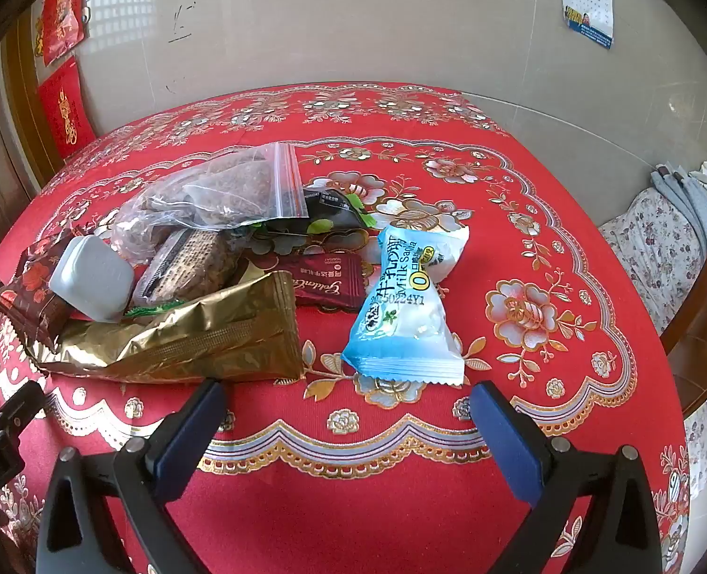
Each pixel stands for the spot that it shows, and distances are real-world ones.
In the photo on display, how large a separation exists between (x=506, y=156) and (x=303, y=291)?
0.271 meters

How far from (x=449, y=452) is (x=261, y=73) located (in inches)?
24.15

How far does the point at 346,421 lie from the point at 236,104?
481 millimetres

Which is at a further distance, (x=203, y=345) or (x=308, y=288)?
(x=308, y=288)

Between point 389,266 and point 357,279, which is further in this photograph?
point 357,279

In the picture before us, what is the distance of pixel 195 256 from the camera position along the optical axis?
12.1 centimetres

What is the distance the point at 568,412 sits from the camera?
0.332 feet

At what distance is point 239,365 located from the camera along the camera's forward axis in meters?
0.102

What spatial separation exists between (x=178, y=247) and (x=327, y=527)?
0.471 ft

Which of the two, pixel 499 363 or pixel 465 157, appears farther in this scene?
pixel 465 157

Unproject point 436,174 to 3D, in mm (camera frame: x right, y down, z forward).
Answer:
(69, -93, 220)

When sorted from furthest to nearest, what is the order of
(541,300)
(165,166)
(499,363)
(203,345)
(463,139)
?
1. (463,139)
2. (165,166)
3. (541,300)
4. (499,363)
5. (203,345)

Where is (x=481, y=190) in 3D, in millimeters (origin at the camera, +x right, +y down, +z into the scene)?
(104, -79, 210)

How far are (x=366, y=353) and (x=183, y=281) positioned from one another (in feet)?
0.279

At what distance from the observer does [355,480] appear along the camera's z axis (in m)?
0.090

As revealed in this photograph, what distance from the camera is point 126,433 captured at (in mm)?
90

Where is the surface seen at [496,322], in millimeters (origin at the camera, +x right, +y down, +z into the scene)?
(73, 17, 134)

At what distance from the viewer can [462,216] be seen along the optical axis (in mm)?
184

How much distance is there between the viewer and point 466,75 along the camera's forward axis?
1.431ft

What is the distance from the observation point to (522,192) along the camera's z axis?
0.214 meters

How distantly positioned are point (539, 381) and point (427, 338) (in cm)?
6.7

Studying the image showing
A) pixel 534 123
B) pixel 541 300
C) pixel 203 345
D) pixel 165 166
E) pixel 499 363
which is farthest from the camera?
pixel 534 123

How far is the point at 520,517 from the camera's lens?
2.93 inches
